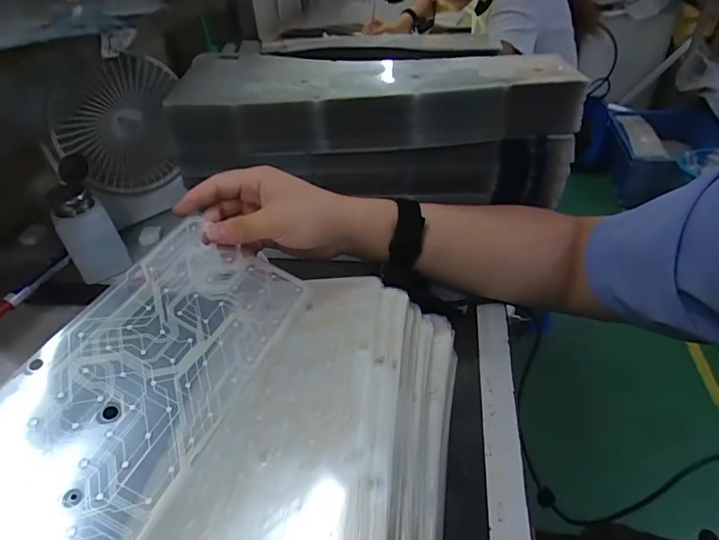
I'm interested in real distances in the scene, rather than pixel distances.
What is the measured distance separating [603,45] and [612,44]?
46mm

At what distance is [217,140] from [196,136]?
0.022 meters

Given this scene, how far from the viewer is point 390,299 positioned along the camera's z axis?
0.369 meters

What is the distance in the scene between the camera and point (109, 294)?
1.035 ft

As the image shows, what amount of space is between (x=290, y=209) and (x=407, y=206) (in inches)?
4.33

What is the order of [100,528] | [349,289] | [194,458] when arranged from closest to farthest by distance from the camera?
[100,528]
[194,458]
[349,289]

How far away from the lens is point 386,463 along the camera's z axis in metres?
0.264

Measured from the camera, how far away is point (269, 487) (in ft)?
0.829

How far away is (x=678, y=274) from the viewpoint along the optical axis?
310 millimetres

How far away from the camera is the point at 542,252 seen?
1.363 feet

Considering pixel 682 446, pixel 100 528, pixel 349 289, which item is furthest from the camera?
pixel 682 446

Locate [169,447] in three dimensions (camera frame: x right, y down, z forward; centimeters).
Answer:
(-11.5, 10.7, 27.0)

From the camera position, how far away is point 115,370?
11.36 inches

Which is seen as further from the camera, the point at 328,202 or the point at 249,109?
the point at 249,109

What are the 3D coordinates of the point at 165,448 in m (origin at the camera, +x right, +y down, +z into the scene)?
(-0.117, 0.107, 0.269)

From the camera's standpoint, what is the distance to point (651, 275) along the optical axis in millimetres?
329

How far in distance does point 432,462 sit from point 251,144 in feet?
1.221

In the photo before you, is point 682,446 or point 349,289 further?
point 682,446

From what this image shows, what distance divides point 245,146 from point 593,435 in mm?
1345

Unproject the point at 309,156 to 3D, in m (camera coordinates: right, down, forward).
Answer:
(-0.057, -0.128, 0.501)

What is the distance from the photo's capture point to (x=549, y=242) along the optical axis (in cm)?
41.6

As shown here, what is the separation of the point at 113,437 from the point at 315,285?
0.599 ft

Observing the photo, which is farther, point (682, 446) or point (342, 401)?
point (682, 446)
